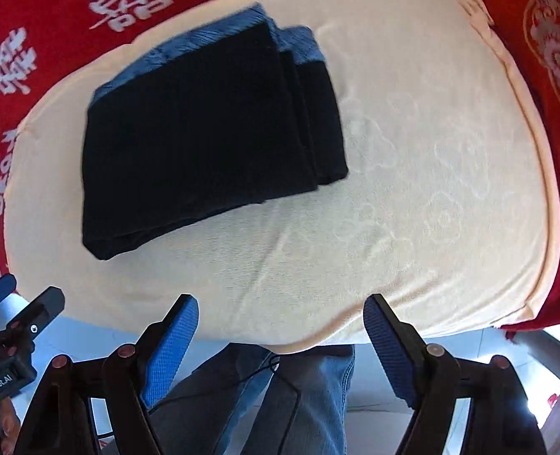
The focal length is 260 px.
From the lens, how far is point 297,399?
0.300 m

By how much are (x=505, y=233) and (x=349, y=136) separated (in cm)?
21.2

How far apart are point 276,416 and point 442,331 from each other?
23.8 cm

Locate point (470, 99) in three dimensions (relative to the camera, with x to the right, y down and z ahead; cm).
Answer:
(22.2, -15.1, 21.6)

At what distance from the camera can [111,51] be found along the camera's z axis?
326 millimetres

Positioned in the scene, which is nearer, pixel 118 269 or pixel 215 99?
pixel 215 99

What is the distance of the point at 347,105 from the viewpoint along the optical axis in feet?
0.806

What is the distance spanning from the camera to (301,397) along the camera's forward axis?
301 millimetres

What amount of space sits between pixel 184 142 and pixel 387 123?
0.658 feet

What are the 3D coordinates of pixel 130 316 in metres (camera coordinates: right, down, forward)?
(-0.218, 0.128, 0.317)

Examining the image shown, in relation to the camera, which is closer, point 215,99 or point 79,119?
point 215,99

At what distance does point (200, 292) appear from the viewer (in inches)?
11.39

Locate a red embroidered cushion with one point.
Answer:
[558, 92]

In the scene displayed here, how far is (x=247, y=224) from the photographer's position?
0.275 meters

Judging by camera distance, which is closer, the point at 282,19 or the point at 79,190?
the point at 282,19

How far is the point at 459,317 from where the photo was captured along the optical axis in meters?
0.227

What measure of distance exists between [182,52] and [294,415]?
17.11 inches

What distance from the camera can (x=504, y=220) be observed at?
211 mm
